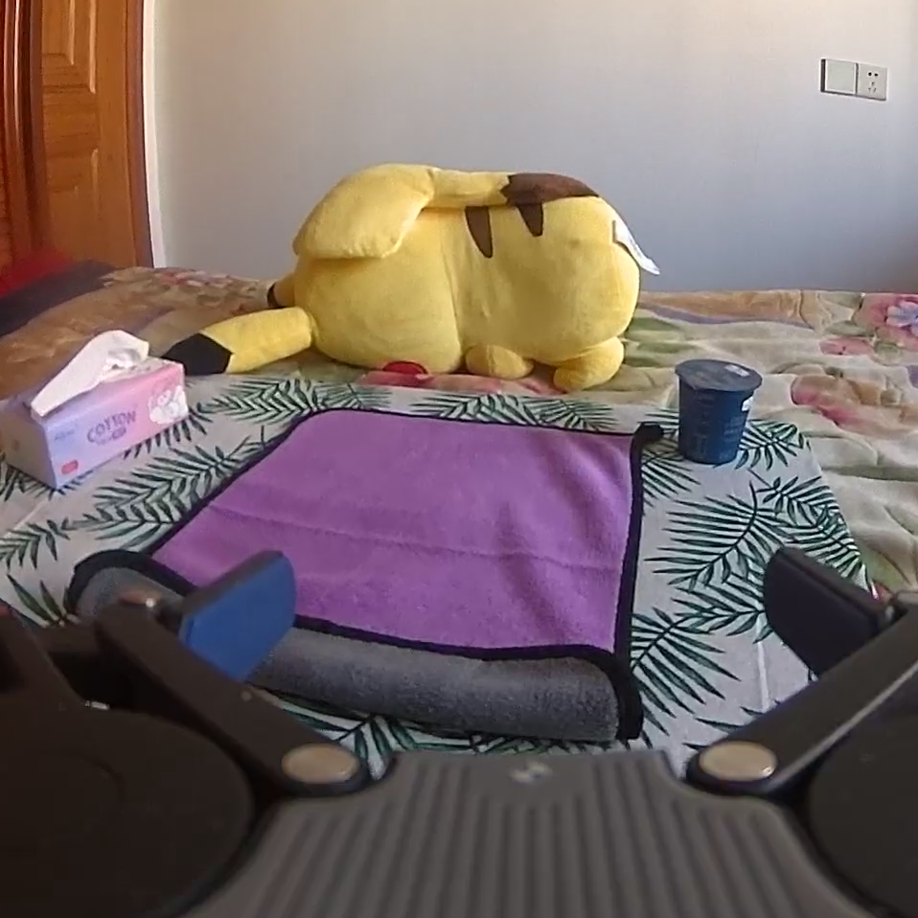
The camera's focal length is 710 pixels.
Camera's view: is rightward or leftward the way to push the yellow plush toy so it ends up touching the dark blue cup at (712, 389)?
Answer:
rightward
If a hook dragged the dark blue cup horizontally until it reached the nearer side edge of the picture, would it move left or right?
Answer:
right
